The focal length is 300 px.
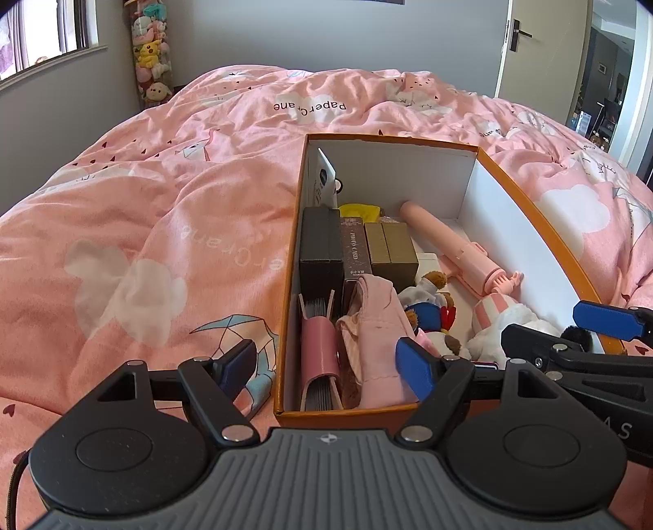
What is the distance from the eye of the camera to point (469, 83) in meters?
1.69

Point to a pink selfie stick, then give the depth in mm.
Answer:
(457,253), 301 mm

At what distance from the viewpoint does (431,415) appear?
0.216 feet

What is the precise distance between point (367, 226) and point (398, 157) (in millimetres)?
111

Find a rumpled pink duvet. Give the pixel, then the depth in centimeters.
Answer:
(143, 228), 34.7 centimeters

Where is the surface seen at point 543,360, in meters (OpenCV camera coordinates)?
(0.102, 0.042, 0.113)

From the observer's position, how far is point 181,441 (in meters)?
0.05

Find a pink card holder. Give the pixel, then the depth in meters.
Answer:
(320, 355), 0.170 meters

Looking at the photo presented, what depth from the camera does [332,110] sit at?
621 millimetres

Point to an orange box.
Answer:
(292, 261)

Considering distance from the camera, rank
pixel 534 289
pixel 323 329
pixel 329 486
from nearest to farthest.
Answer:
1. pixel 329 486
2. pixel 323 329
3. pixel 534 289

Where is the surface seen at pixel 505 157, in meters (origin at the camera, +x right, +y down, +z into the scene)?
(0.300, -0.194, 0.426)

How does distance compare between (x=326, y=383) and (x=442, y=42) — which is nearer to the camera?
(x=326, y=383)

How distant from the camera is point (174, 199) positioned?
15.14 inches

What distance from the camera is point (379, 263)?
257mm

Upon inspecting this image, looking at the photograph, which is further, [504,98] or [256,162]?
[504,98]

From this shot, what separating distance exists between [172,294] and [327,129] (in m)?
0.45

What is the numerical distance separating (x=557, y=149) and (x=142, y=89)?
7.762ft

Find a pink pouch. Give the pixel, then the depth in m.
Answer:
(376,322), 0.178 m

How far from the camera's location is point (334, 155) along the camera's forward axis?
334mm

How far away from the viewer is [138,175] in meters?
0.39

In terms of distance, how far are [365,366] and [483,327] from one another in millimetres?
137
